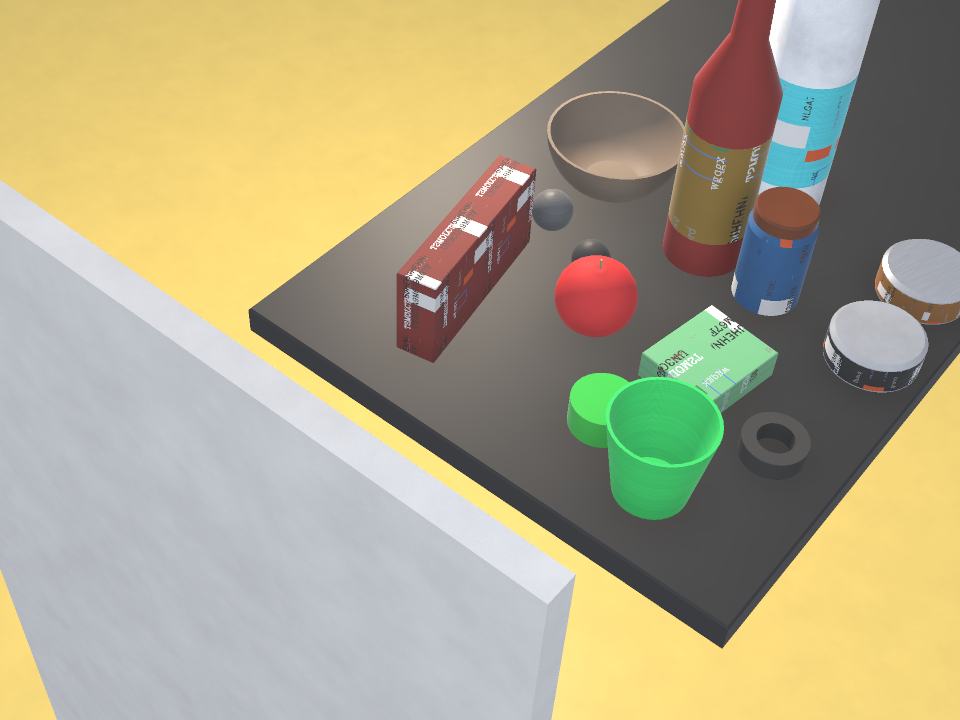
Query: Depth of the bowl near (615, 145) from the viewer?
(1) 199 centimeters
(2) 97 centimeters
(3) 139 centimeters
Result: (3) 139 centimeters
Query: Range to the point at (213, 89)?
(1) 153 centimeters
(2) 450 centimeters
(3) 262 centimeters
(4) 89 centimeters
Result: (3) 262 centimeters
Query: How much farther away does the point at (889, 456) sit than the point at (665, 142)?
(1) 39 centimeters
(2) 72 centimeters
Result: (2) 72 centimeters
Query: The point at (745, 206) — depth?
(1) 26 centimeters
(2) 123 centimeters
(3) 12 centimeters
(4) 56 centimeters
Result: (2) 123 centimeters
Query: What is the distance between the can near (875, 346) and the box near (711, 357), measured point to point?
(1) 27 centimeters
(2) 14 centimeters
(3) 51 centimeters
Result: (2) 14 centimeters
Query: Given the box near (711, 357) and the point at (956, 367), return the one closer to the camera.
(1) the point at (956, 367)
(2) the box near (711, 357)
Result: (2) the box near (711, 357)
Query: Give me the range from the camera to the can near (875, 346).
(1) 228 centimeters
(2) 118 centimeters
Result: (2) 118 centimeters
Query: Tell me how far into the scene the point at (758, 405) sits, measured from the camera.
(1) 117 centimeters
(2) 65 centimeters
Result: (1) 117 centimeters
